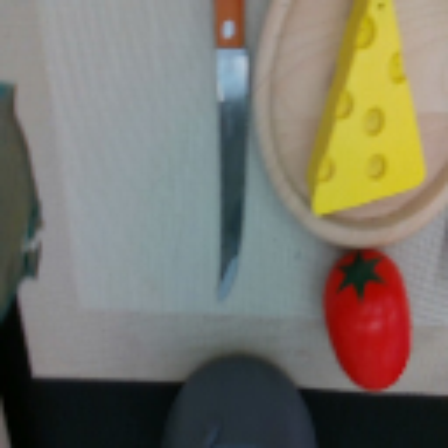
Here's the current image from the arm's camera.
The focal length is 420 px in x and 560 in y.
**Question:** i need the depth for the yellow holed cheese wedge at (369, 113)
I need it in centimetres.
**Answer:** 22.2

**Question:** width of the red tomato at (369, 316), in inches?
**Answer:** 1.8

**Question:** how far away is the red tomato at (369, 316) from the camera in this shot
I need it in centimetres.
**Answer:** 24.9

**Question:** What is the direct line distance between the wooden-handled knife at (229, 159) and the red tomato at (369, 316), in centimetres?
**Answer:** 10.7

